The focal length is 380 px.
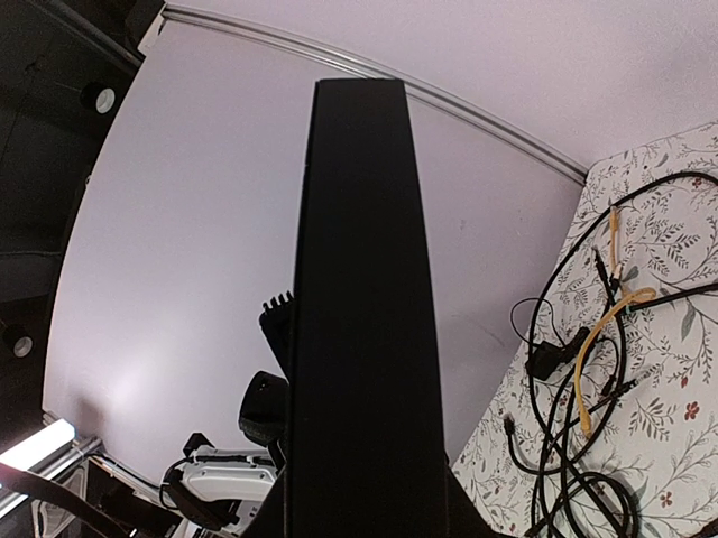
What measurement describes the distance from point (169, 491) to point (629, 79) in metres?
0.760

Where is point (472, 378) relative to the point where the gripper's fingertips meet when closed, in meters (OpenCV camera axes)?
(0.213, 0.161, 0.596)

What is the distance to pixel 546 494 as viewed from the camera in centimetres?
36.2

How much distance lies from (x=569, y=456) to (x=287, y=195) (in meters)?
0.598

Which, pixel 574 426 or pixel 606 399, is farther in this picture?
pixel 574 426

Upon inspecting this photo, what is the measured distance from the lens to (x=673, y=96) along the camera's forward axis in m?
0.318

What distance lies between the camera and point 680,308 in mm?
293

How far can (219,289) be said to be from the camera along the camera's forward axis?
2.243ft

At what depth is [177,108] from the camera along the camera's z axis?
2.165 ft

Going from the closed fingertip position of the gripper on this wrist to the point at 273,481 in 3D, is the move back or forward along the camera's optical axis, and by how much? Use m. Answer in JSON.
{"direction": "back", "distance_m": 0.018}

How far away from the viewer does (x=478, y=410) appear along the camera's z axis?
2.276 ft

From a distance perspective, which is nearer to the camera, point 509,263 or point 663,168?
point 663,168

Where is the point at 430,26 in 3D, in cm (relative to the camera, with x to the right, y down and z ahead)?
(9.8, -33.7, 45.8)

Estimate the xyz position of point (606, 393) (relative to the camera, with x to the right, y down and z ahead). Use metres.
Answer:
(0.274, 0.142, 0.350)

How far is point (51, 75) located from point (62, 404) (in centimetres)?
210.6

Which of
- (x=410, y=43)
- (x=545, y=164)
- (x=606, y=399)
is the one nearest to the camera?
(x=606, y=399)

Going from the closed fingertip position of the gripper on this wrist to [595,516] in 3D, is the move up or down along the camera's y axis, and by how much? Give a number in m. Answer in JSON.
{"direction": "down", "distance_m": 0.195}

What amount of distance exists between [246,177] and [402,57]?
0.351 meters

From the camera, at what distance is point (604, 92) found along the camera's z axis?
0.401 meters

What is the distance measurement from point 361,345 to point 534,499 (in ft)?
1.500

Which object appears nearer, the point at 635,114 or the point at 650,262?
the point at 650,262

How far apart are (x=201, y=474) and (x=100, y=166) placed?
65.9 centimetres

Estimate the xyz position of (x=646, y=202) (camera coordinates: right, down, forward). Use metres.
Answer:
(0.383, -0.086, 0.409)

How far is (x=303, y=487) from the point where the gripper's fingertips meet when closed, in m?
0.045

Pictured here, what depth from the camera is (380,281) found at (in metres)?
0.070

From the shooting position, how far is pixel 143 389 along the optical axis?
0.702 metres

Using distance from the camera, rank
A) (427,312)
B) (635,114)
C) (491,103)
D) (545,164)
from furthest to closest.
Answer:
(545,164) → (491,103) → (635,114) → (427,312)
